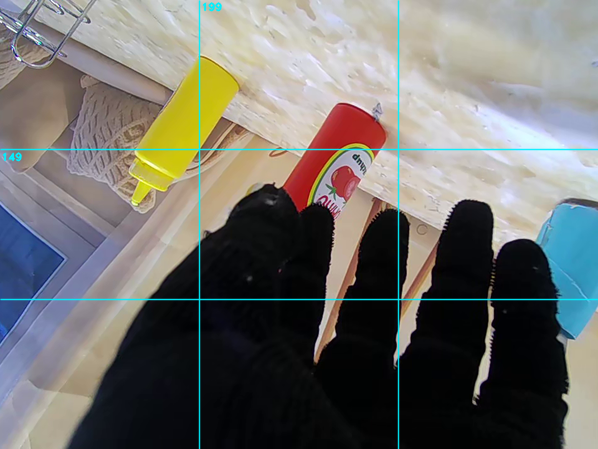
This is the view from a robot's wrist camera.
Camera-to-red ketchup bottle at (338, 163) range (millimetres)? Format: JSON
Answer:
{"result_mm": 233}
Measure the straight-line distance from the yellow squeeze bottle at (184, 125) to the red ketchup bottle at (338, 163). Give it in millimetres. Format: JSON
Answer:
{"result_mm": 177}
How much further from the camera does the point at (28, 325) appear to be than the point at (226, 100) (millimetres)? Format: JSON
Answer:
{"result_mm": 175}
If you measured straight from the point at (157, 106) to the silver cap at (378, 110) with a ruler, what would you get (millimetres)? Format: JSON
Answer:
{"result_mm": 510}
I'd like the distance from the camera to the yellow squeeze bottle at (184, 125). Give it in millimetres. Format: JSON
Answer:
{"result_mm": 334}
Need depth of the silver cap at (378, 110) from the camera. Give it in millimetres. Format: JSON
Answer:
{"result_mm": 220}
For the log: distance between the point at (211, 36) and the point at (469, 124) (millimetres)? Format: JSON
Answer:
{"result_mm": 211}
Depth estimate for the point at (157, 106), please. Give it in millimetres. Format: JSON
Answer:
{"result_mm": 615}
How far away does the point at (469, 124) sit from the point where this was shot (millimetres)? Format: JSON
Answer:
{"result_mm": 172}
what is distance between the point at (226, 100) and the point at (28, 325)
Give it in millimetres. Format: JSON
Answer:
{"result_mm": 458}
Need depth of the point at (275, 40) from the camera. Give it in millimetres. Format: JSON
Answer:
{"result_mm": 217}
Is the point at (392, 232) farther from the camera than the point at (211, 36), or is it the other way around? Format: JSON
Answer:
{"result": "point at (211, 36)"}
